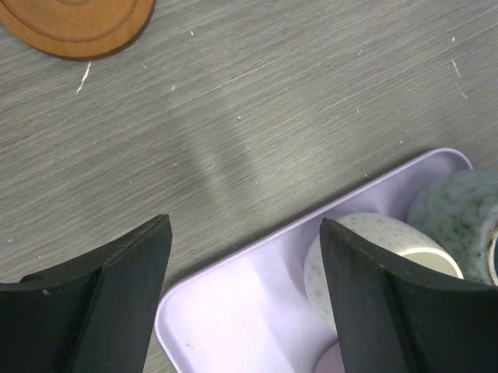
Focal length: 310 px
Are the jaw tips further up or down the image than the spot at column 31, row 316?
up
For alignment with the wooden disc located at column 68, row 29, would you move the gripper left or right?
left
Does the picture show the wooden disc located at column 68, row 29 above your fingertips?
yes
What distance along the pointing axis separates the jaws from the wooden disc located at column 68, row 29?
0.125 m
